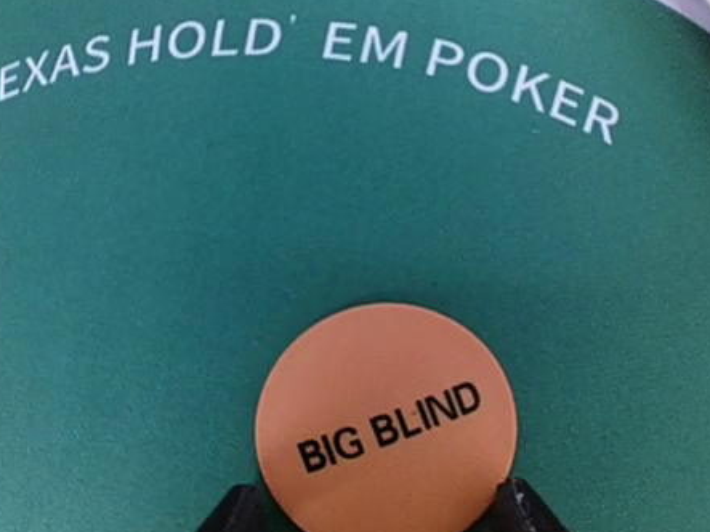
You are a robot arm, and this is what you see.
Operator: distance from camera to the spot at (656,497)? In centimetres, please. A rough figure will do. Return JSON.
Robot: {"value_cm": 10}
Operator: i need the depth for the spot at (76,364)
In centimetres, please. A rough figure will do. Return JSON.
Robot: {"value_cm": 10}
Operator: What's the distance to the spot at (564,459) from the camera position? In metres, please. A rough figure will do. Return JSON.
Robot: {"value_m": 0.10}
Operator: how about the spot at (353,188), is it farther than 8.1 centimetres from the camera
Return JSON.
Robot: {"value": true}
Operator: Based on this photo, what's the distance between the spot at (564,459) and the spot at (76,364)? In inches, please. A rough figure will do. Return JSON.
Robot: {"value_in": 4}
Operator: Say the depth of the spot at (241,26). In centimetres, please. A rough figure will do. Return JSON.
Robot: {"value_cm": 12}
